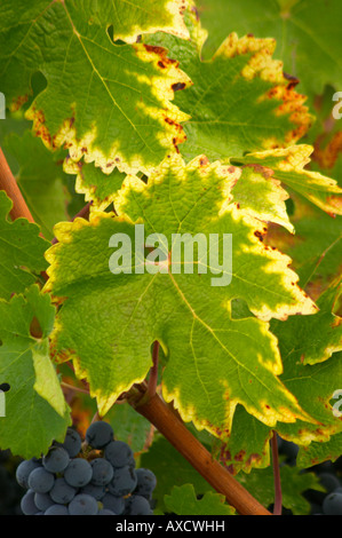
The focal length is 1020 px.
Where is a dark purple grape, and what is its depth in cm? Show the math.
Position in the image: (78, 473)
Endpoints: (72, 485), (85, 459)
Span in pixels = sqrt((85 - 72)**2 + (485 - 459)**2) = 29 px
Actual span ~ 1.4 cm
Distance from the camera = focal length * actual span / span in pixels = 1020 * 1.4 / 29 = 49.2 cm
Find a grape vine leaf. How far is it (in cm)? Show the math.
Position in the image: (175, 301)
Endpoints: (97, 212), (285, 420)
Span in pixels = sqrt((285 - 97)**2 + (420 - 212)**2) = 280 px
Actual span ~ 12.5 cm
Distance from the camera = focal length * actual span / span in pixels = 1020 * 12.5 / 280 = 45.5 cm
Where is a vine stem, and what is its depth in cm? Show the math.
Position in the image: (197, 455)
Endpoints: (141, 397), (257, 514)
Span in pixels = sqrt((257 - 141)**2 + (514 - 397)**2) = 165 px
Actual span ~ 8.0 cm
Distance from the camera = focal length * actual span / span in pixels = 1020 * 8.0 / 165 = 49.5 cm
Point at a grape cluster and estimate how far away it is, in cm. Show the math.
Position in the image: (86, 477)
Endpoints: (16, 479), (154, 476)
Span in pixels = sqrt((154 - 16)**2 + (479 - 476)**2) = 138 px
Actual span ~ 6.9 cm
Distance from the camera = focal length * actual span / span in pixels = 1020 * 6.9 / 138 = 51.0 cm
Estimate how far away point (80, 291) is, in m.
0.46
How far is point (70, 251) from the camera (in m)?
0.45
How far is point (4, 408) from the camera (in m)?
0.46
